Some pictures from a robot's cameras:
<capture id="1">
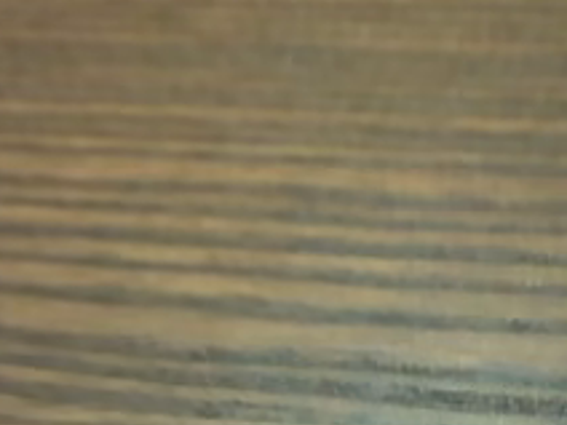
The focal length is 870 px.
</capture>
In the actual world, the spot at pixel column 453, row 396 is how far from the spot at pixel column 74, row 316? That's roughly 5.6 centimetres.
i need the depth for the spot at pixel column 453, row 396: 11.3 centimetres or so.
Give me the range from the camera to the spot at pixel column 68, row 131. Close to 14.6 centimetres.
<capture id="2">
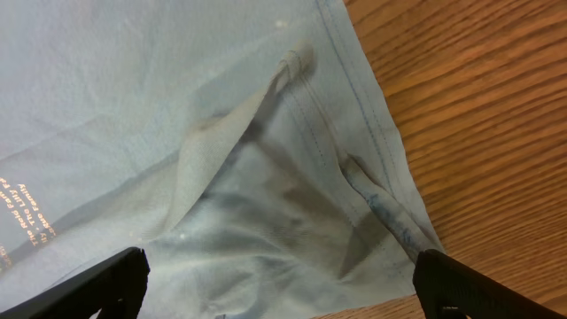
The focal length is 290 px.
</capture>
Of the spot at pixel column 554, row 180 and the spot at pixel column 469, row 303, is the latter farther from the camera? No.
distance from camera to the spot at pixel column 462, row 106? The depth is 16.7 centimetres.
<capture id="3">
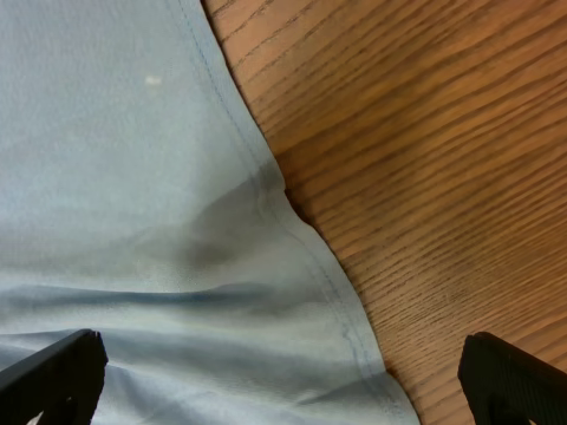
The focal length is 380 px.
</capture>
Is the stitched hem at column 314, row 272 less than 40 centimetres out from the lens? Yes.
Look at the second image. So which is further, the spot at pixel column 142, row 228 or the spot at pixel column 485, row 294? The more distant is the spot at pixel column 142, row 228.
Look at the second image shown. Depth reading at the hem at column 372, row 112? Looks like 17.2 centimetres.
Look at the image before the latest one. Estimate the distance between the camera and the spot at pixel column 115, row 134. The depth is 19.1 centimetres.
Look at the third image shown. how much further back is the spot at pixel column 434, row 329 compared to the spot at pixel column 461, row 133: Just about 3.4 centimetres.
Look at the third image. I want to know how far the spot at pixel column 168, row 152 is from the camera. 19.2 centimetres or so.
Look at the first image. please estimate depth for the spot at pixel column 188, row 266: The depth is 13.1 centimetres.
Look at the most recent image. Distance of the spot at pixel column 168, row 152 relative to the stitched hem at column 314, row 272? It comes to 9.9 centimetres.
